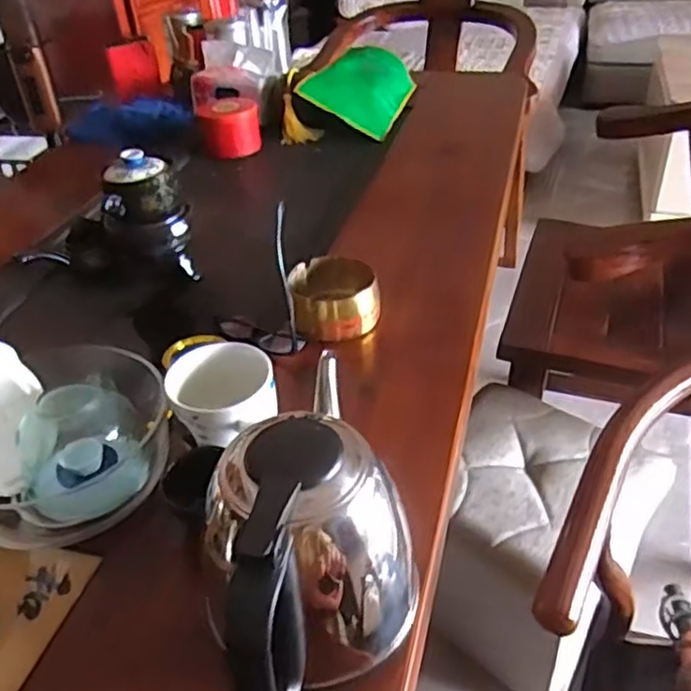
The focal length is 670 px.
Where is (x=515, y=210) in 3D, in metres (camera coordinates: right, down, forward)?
(0.508, -0.405, 2.012)

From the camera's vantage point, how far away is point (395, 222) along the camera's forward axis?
0.904 metres

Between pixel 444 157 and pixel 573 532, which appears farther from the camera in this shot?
pixel 444 157

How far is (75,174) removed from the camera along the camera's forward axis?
1256 millimetres

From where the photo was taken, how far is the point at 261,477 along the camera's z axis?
0.353 metres

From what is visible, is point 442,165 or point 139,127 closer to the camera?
point 442,165

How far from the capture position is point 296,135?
1.222 meters

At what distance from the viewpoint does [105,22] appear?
2.222m

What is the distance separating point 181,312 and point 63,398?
0.323 metres

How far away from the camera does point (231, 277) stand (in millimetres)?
858

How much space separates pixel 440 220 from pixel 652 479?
502 millimetres

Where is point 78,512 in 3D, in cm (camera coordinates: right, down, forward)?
(-20.2, 12.6, 50.7)

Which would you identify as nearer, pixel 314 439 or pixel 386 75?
pixel 314 439

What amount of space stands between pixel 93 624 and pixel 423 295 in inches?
17.89

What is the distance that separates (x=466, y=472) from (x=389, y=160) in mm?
507

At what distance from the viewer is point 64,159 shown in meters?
1.268

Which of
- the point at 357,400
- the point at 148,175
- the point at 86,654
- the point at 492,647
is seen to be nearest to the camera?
the point at 86,654

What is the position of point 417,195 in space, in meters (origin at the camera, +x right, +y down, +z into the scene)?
(0.104, -0.218, 0.975)

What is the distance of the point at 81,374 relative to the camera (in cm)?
55.5

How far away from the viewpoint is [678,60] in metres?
2.352

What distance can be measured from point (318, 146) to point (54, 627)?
926 millimetres

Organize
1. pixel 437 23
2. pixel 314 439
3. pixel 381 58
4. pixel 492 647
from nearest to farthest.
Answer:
pixel 314 439 < pixel 492 647 < pixel 381 58 < pixel 437 23

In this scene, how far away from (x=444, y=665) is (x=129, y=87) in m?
1.224
